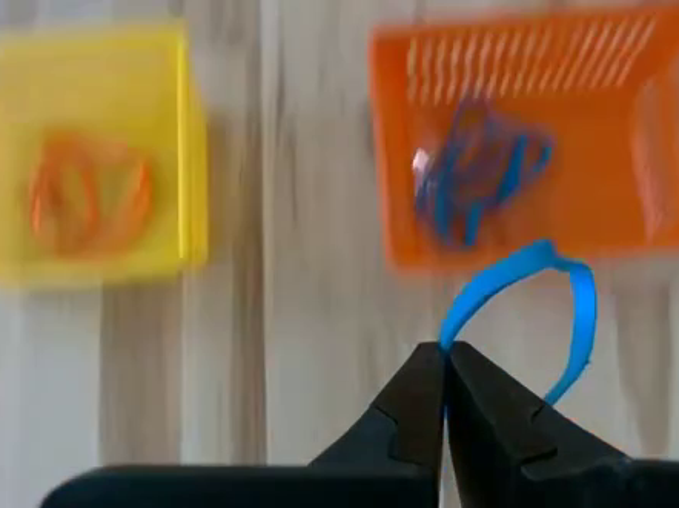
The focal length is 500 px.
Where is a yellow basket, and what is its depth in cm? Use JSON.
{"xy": [96, 85], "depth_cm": 24.7}
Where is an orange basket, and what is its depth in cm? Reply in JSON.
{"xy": [604, 75], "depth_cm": 25.2}
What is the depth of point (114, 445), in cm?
25.4
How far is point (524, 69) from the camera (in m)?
0.245
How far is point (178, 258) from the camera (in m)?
0.207
